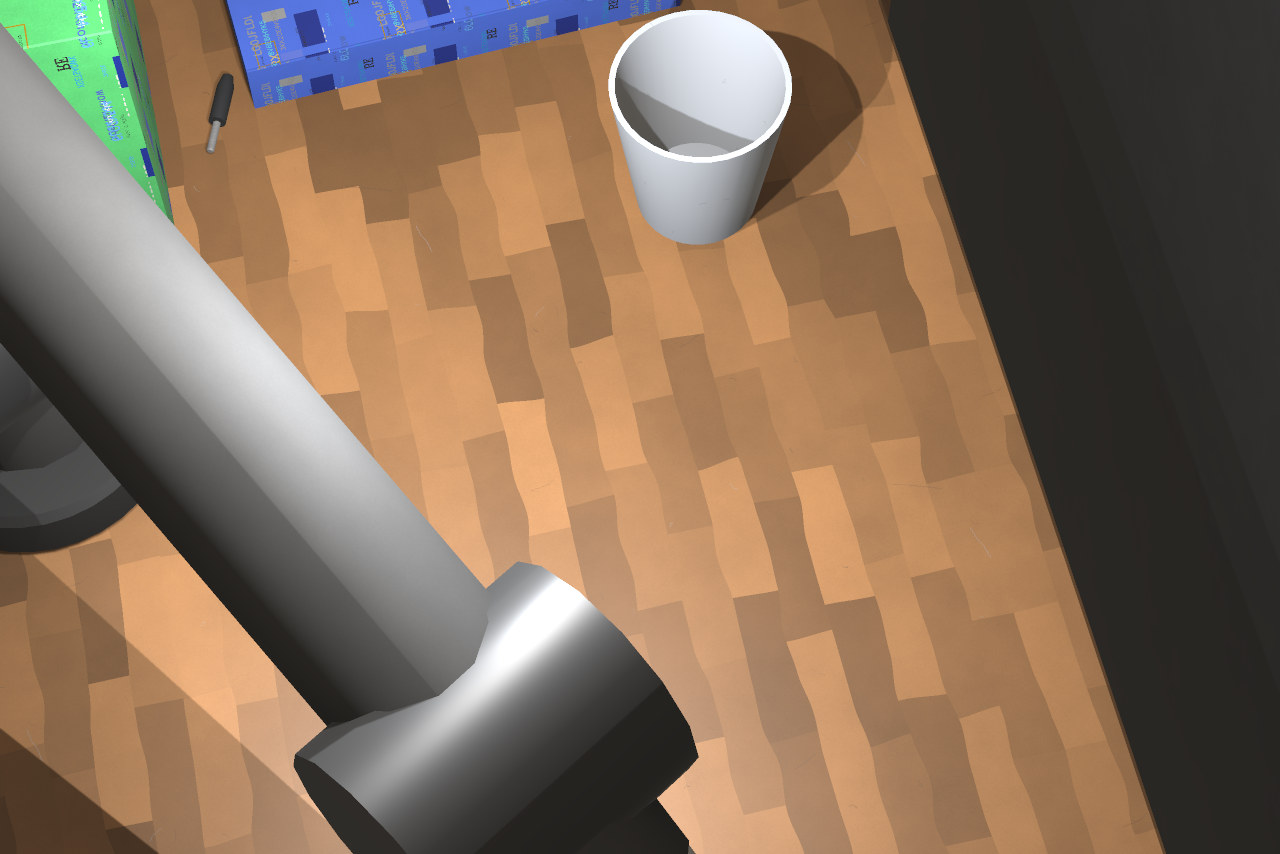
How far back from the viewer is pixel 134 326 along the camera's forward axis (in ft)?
3.137

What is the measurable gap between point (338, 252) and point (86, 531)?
0.635 ft

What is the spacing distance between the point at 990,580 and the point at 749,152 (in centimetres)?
23.1

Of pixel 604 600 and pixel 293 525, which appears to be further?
pixel 604 600

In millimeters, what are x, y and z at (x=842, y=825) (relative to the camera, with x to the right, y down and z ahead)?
(91, 180, 1217)

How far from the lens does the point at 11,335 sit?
0.972m

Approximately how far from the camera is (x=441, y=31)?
4.535 ft

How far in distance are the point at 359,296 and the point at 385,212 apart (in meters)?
0.050

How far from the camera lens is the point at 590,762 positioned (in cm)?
94.8

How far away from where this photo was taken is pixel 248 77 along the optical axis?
53.90 inches

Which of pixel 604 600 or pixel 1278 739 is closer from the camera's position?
pixel 604 600

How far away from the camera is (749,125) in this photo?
4.425 feet

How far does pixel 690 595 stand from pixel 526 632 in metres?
0.318

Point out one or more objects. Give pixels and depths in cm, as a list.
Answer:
- cup (699, 112): 136.0 cm

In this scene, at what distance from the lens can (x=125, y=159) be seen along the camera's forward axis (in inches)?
49.57

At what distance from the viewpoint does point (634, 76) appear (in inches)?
51.75

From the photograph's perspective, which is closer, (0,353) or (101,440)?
(101,440)

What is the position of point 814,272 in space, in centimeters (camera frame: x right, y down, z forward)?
(8.7, -7.7, 134.9)
